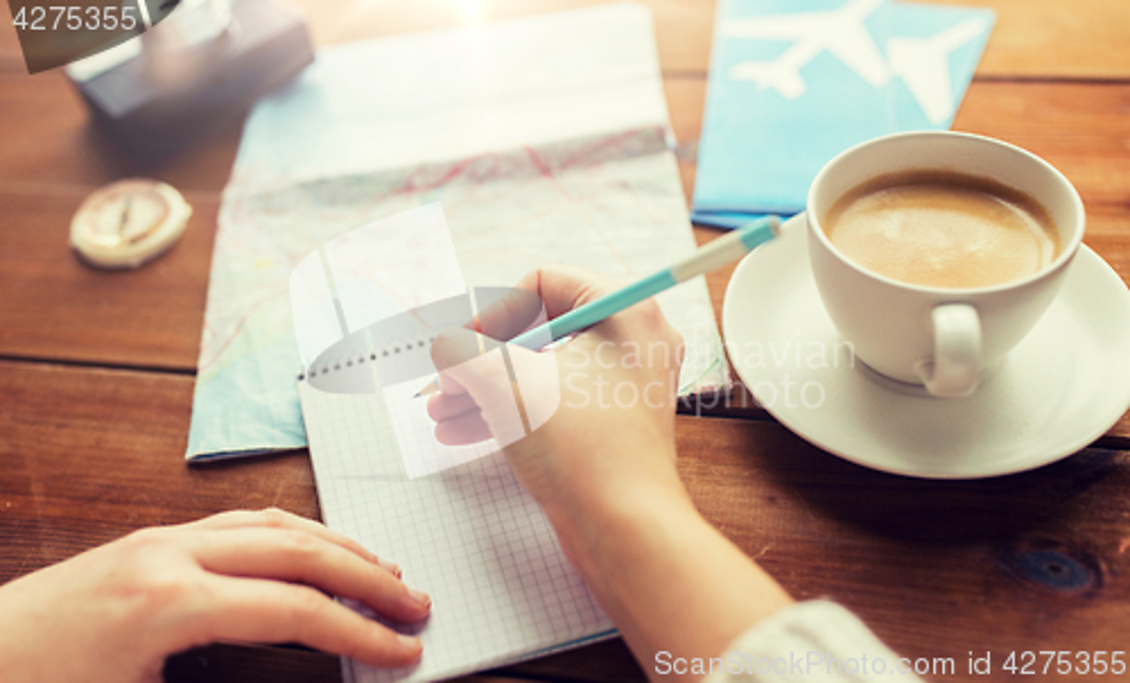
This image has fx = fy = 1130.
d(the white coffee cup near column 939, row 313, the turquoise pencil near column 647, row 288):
10.2 centimeters
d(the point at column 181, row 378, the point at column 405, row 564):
15.7 centimeters
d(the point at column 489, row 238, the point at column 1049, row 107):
29.2 centimeters
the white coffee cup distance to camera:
38.3 centimeters
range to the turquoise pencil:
41.4 centimeters
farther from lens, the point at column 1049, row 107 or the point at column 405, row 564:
the point at column 1049, row 107
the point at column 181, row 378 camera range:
51.0 centimeters
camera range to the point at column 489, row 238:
55.7 centimeters
